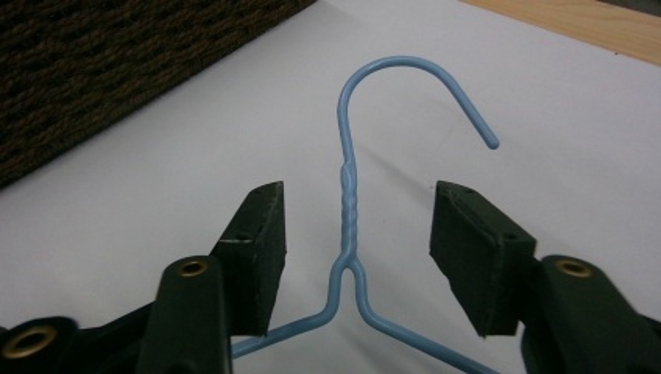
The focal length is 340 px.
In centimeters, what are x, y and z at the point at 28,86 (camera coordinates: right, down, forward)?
(-17.1, -5.7, 19.2)

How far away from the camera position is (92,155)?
223 mm

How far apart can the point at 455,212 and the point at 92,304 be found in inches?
6.87

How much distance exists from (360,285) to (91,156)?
197 millimetres

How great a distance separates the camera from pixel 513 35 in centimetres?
24.2

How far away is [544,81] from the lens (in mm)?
212

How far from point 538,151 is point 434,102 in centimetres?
6.6

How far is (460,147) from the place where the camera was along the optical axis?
0.626 feet

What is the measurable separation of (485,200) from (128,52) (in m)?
0.232

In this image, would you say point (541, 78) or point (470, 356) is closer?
point (470, 356)

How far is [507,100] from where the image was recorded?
207 mm

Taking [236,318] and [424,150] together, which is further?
[424,150]

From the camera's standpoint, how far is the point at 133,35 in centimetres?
21.3

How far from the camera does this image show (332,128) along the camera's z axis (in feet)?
0.691

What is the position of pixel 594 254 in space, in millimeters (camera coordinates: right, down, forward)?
(117, 30, 148)

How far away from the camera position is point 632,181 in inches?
6.53

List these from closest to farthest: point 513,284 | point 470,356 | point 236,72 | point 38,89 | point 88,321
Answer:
point 513,284
point 470,356
point 88,321
point 38,89
point 236,72
